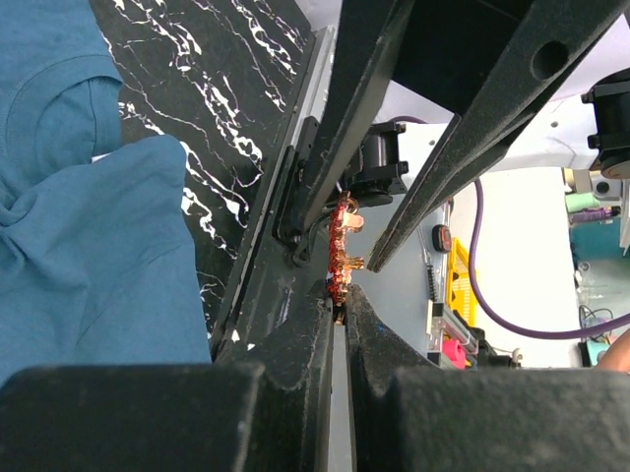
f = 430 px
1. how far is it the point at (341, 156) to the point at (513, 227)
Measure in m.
2.570 metres
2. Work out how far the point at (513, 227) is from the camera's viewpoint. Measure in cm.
242.7 centimetres
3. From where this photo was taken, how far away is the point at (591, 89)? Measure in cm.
38.3 centimetres
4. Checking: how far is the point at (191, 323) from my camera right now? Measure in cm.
38.8 centimetres
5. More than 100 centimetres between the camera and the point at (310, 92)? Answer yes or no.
no
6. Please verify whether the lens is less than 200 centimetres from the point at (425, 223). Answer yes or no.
yes
